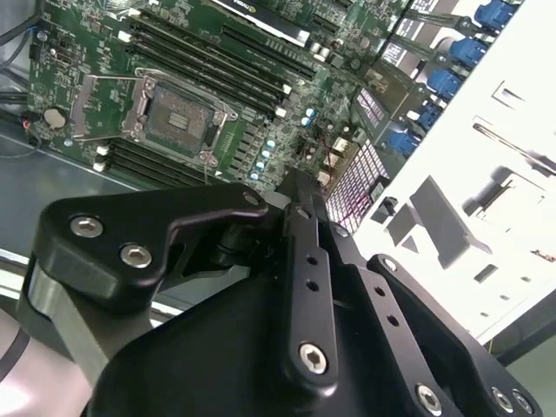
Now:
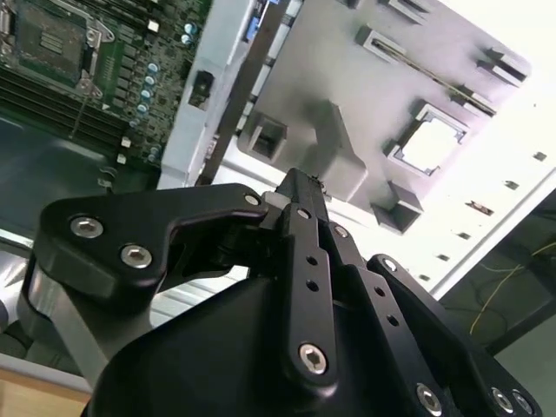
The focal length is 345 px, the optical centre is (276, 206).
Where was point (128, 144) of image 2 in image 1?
hidden
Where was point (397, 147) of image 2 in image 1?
[480, 208]
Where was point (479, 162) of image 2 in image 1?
[549, 219]
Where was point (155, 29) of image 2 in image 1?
[283, 115]
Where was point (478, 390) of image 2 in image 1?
on the gripper
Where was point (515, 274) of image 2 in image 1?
hidden
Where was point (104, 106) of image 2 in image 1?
[217, 172]
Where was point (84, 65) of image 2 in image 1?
[206, 139]
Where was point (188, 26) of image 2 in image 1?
[309, 110]
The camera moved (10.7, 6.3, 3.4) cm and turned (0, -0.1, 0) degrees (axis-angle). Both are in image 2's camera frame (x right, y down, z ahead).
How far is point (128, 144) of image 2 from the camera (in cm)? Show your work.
Match in image 1: hidden, so can't triangulate
Depth by eye: about 34.0 cm
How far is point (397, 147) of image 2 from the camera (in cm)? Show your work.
Match in image 1: (480, 208)
Lens distortion: small
Without the rotation = (480, 208) rotated by (0, 0.1, 0) degrees = (481, 208)
Parallax in x = 481 - 397 = 84 px
Pixels from centre = 481 - 276 = 205 px
Depth = (focal length * move right - pixels from centre * move ahead) / parallax = (345 * 10.7 - 205 * 3.4) / 84 = (3691.5 - 697) / 84 = 2994.5 / 84 = 35.6 cm
